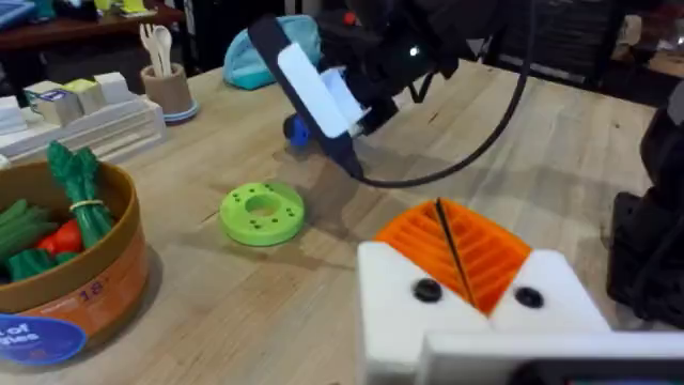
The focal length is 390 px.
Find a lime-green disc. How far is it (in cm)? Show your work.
Position in the image: (262, 206)
Edges: (219, 214), (304, 214)
Size in pixels = 304 − 219 = 85 px
Actual size ≈ 8.6 cm
Distance = focal length × actual size ÷ size in pixels = 390 × 8.6 ÷ 85 = 39.5 cm
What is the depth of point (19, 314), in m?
0.234
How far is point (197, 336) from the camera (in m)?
0.310
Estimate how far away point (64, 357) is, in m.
0.275
